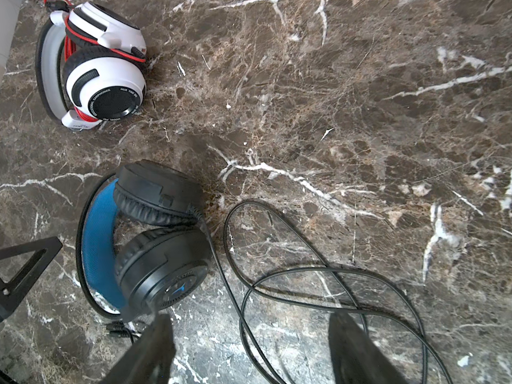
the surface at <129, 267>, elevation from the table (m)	0.099
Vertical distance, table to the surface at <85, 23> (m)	0.094
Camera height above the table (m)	0.291
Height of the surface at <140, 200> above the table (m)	0.097
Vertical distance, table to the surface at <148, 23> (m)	0.000
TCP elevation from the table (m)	0.197
